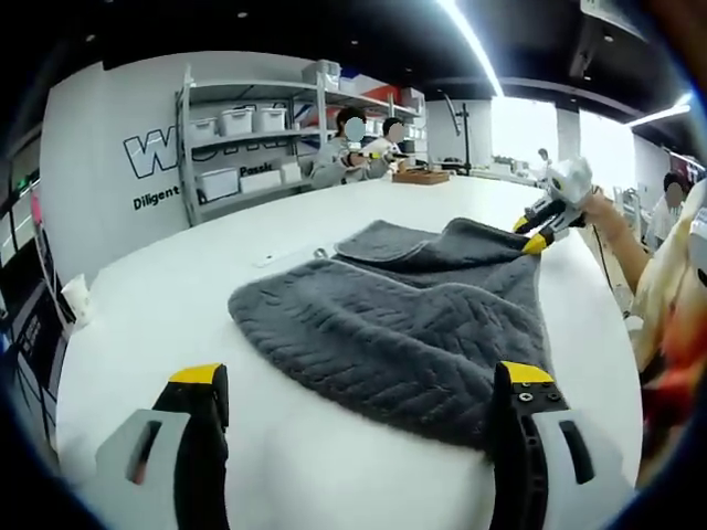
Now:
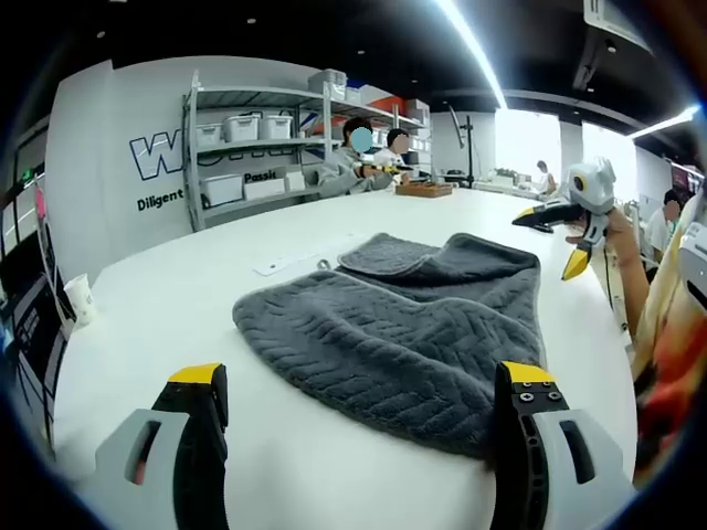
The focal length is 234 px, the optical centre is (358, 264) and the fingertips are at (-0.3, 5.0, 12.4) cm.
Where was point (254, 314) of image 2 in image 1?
[249, 305]
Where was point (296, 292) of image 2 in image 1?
[292, 281]
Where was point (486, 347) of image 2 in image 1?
[488, 333]
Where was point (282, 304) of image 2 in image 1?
[278, 293]
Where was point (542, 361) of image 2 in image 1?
[546, 347]
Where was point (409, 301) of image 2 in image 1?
[408, 288]
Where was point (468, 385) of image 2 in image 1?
[472, 373]
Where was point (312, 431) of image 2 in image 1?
[310, 423]
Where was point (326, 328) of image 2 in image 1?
[323, 316]
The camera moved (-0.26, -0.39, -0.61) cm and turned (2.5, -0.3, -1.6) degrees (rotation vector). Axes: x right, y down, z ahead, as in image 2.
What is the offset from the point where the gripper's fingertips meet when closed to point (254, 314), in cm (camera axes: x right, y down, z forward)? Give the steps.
Same point in image 1: (249, 305)
Lens distortion: small
Corrected for the turn = (249, 305) rotated by (-2.5, 0.3, 1.6) degrees = (248, 312)
Parallax in x = 248 - 254 = -6 px, too small to triangulate
Depth by eye ≈ 23.5 cm
Right of the camera ≈ -11.4 cm
Down from the camera ≈ 5.5 cm
Offset = (right, down, depth) - fingertips = (-11.4, 5.5, 23.5) - (-0.3, 5.0, 12.4) = (-11.1, 0.5, 11.1) cm
Between the fingers? no
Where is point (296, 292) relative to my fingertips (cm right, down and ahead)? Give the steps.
Same point in image 1: (292, 281)
Lens distortion: small
Corrected for the turn = (292, 281) rotated by (-2.5, 0.3, 1.6) degrees = (292, 289)
Parallax in x = 292 - 296 = -4 px, too small to triangulate
Depth by eye ≈ 29.6 cm
Right of the camera ≈ -8.0 cm
Down from the camera ≈ 3.6 cm
Offset = (right, down, depth) - fingertips = (-8.0, 3.6, 29.6) - (-0.3, 5.0, 12.4) = (-7.7, -1.4, 17.2) cm
Between the fingers? no
